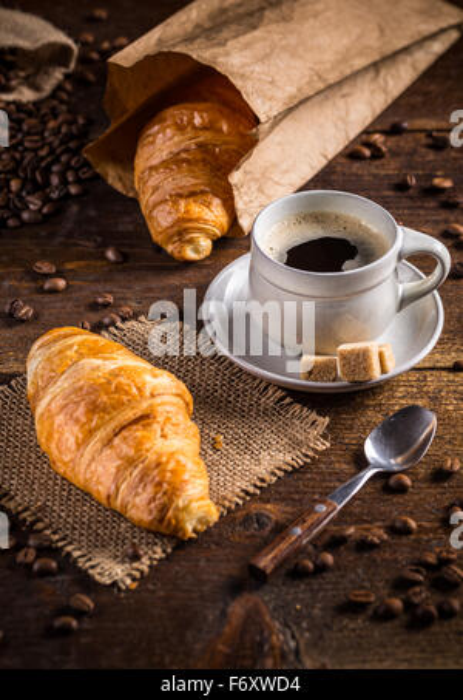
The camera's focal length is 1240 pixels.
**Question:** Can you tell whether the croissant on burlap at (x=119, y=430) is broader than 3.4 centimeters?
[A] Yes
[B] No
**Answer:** A

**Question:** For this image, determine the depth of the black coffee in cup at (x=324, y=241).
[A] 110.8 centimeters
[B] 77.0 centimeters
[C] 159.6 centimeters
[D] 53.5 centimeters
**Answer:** B

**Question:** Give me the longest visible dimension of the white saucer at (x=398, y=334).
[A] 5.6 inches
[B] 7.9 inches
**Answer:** A

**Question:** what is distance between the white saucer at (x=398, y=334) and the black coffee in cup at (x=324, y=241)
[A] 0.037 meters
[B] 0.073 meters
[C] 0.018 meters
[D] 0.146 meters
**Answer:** B

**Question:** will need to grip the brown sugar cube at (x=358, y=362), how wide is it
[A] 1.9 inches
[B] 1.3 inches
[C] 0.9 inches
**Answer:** C

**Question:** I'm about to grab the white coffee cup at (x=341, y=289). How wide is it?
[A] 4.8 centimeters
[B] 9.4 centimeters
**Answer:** B

